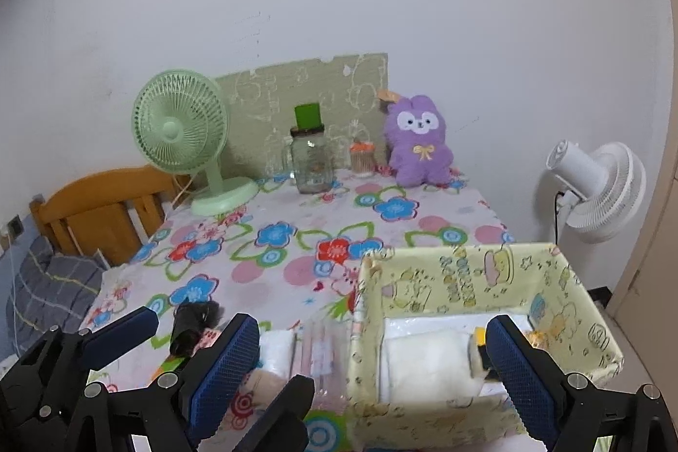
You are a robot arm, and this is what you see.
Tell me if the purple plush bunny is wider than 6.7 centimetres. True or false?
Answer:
True
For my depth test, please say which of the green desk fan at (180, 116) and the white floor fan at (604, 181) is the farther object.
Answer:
The farther one is the white floor fan.
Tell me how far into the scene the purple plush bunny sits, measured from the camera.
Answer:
The depth is 59.0 centimetres.
